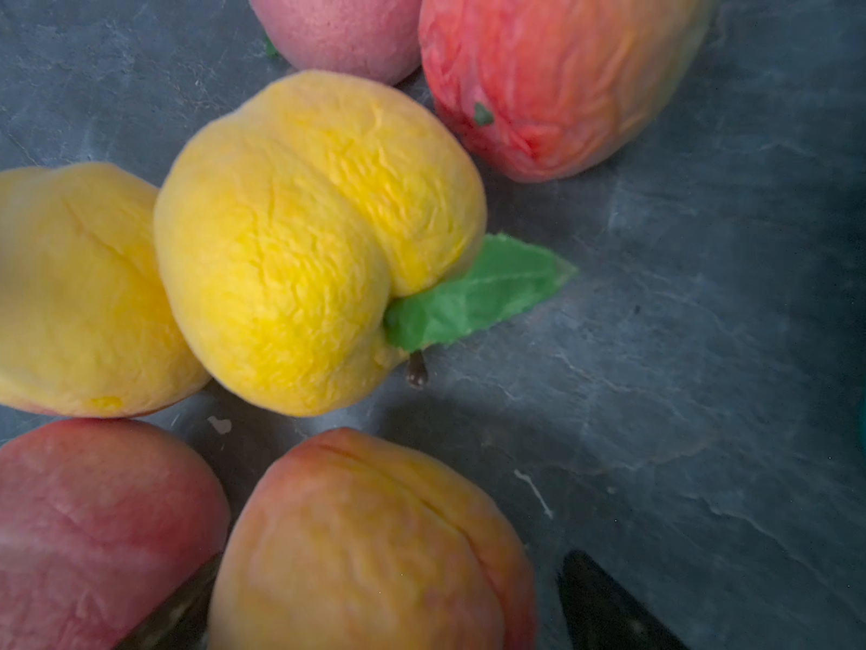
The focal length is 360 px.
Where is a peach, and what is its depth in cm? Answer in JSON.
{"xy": [373, 553], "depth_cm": 6.3}
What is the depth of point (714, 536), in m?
0.097
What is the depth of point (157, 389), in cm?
10.2
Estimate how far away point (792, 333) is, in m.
0.099
